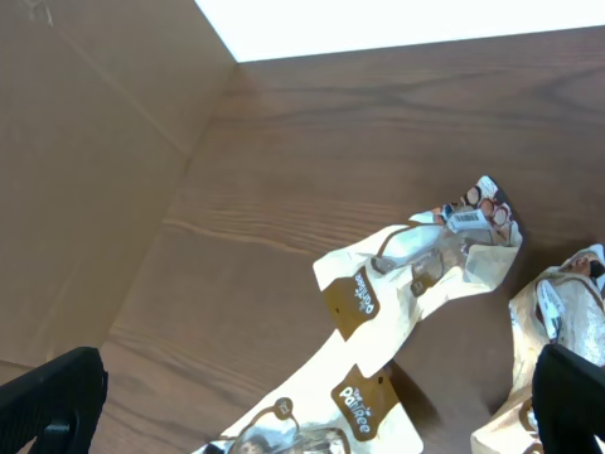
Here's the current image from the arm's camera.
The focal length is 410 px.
Judge whether the spot at <13, 338> lies more than 66 cm away from the camera. Yes or no?
no
Looking at this photo, is the spot at <28, 63> or the cream snack packets located at <421, 273> farther from where the picture was taken?
the spot at <28, 63>
Find the distance between the spot at <527, 419> and the camera.
around 31 cm
